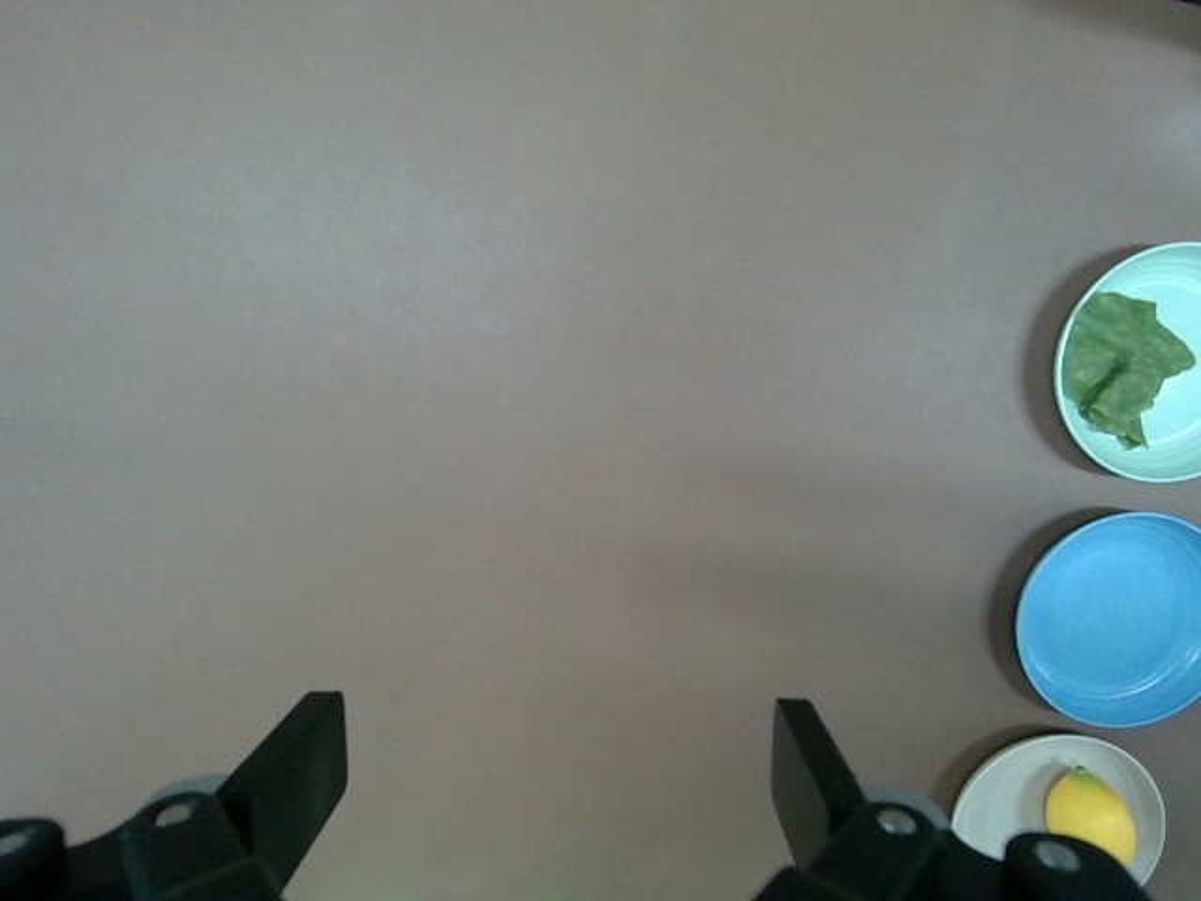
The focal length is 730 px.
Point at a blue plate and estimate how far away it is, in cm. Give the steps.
Position in the image: (1111, 599)
Opposite edges: (1109, 517), (1109, 725)
Span in the image = 725 - 517 = 208 px
Actual span ~ 19.3 cm
Distance = focal length * actual span / span in the image = 730 * 19.3 / 208 = 67.7 cm
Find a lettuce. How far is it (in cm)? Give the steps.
Position in the image: (1119, 355)
Opposite edges: (1086, 417), (1155, 307)
Span in the image = sqrt((1155 - 1086)**2 + (417 - 307)**2) = 130 px
Actual span ~ 10.5 cm
Distance = focal length * actual span / span in the image = 730 * 10.5 / 130 = 59.0 cm
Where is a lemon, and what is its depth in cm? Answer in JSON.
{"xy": [1085, 808], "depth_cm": 63.6}
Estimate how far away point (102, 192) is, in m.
0.591
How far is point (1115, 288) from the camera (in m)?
0.601
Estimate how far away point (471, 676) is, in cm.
65.7
